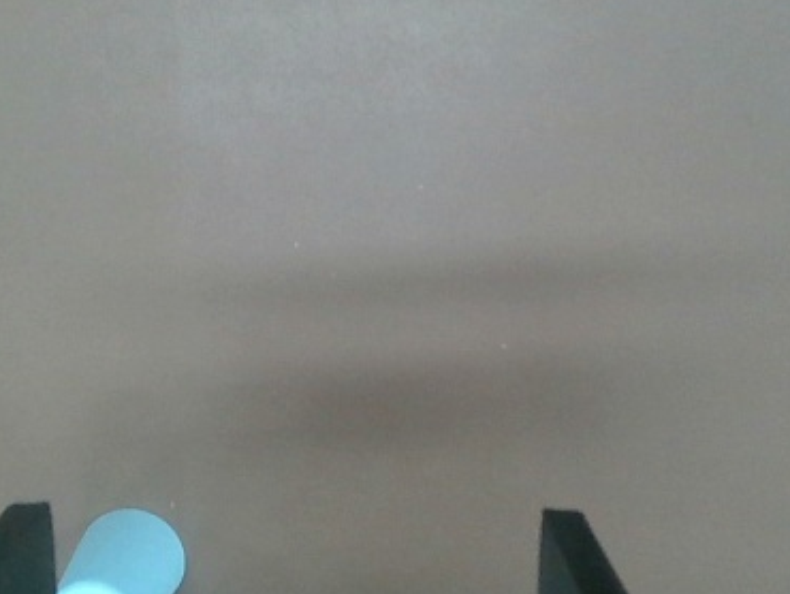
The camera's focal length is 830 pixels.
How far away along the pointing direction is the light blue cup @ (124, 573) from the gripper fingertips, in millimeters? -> 332 mm
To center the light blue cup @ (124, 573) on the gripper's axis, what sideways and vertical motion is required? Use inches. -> Left: 5.2 in and down: 7.8 in
